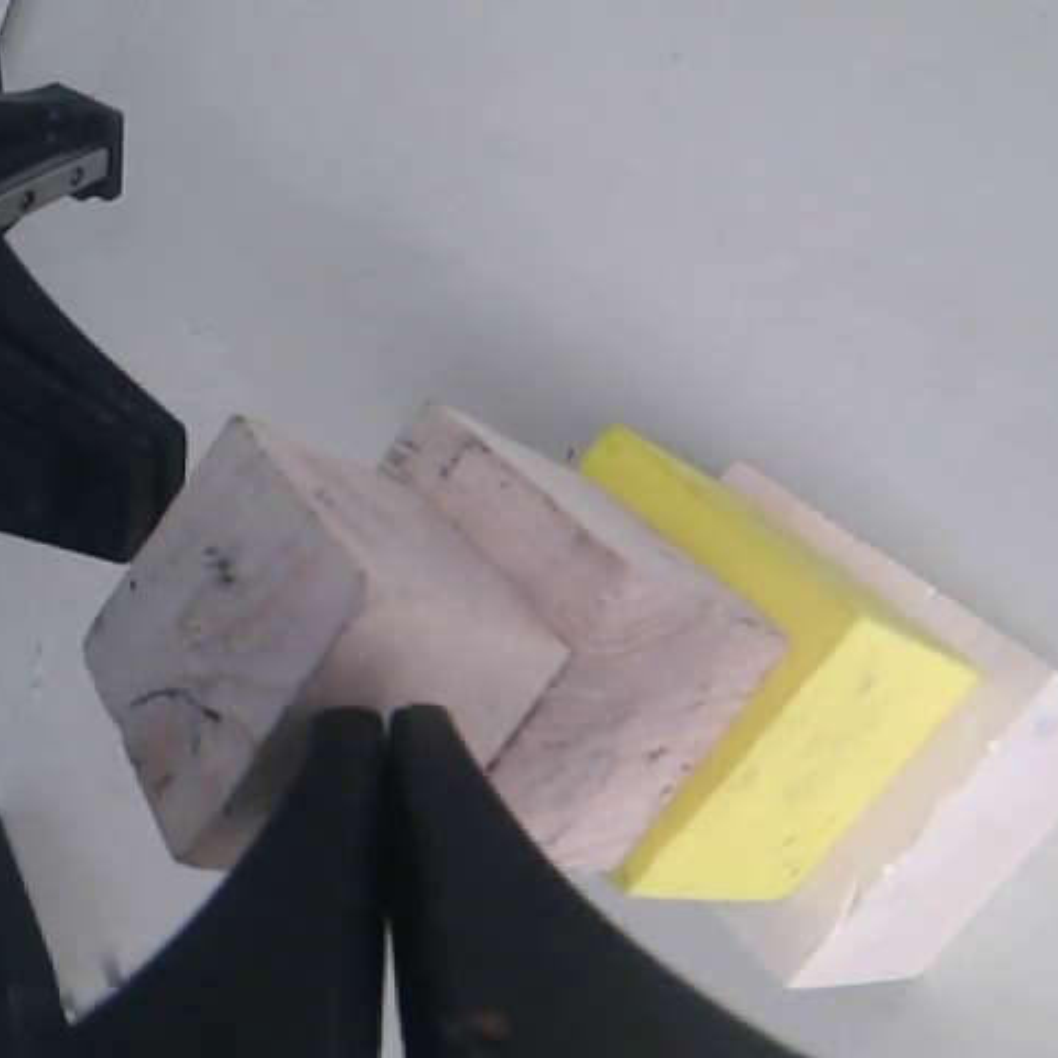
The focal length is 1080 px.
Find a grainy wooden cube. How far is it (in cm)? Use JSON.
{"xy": [300, 585], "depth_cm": 12.2}
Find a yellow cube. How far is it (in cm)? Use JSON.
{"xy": [865, 684], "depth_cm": 18.0}
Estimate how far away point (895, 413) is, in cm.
31.1
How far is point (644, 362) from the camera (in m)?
0.373
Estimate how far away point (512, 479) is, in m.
0.155
